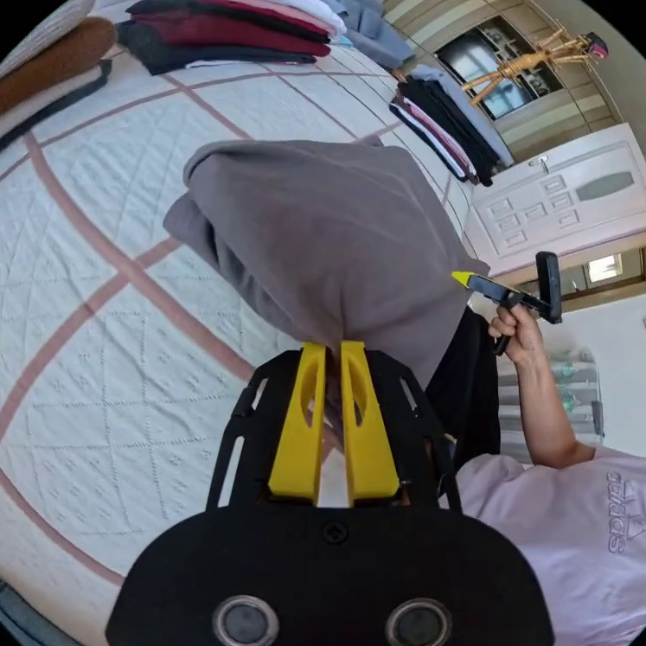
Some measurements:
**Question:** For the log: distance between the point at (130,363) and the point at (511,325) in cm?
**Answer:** approx. 46.1 cm

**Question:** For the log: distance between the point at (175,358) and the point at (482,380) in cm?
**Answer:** approx. 57.1 cm

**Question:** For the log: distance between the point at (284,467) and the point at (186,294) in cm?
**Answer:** approx. 14.5 cm

